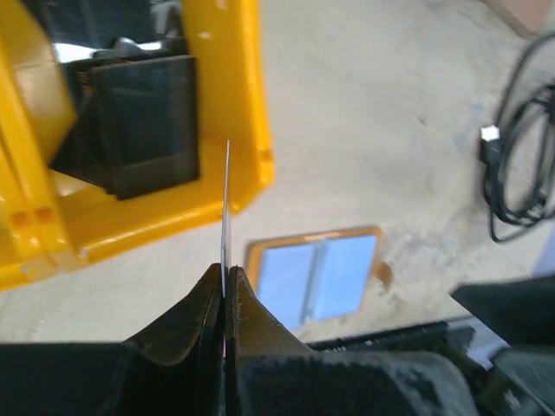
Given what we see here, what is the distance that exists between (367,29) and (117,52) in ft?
0.67

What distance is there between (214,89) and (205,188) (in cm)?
6.8

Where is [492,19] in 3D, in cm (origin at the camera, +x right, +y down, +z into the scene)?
(21.3, -18.8, 38.8)

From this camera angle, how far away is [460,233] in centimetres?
50.3

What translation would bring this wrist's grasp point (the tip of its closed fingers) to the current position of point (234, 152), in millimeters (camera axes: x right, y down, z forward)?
(-6, -58, 71)

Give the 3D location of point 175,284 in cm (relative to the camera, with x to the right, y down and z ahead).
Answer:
(-8.1, 6.1, 29.1)

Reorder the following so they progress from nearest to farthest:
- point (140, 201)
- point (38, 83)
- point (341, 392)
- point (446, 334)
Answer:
point (341, 392), point (38, 83), point (140, 201), point (446, 334)

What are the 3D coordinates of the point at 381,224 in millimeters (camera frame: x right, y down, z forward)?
(111, 18, 407)

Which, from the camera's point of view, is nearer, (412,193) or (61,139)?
(61,139)

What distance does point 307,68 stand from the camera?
29.1 centimetres

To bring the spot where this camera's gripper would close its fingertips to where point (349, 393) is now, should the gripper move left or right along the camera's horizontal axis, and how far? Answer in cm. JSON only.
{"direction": "right", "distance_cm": 2.6}

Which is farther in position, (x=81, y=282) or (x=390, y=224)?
(x=390, y=224)

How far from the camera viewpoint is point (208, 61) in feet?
0.68

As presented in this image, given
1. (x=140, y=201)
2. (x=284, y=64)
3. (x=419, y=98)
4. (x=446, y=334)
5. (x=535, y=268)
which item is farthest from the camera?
(x=535, y=268)

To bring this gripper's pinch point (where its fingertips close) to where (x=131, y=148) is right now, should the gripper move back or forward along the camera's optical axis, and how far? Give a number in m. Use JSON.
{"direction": "forward", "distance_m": 0.072}

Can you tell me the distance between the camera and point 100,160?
0.22m

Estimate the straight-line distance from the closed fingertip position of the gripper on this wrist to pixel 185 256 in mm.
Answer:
150

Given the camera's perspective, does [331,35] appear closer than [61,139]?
No

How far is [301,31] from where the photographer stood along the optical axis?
0.908 ft

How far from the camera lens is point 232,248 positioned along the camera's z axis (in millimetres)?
309

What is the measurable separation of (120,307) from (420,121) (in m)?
0.33

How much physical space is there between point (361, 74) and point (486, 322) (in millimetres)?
220

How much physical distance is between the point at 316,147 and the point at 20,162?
0.757ft

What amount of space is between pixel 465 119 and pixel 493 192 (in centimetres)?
11.1

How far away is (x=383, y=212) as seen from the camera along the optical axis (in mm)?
403

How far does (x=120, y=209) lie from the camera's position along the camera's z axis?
227 mm

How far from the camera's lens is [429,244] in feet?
1.55
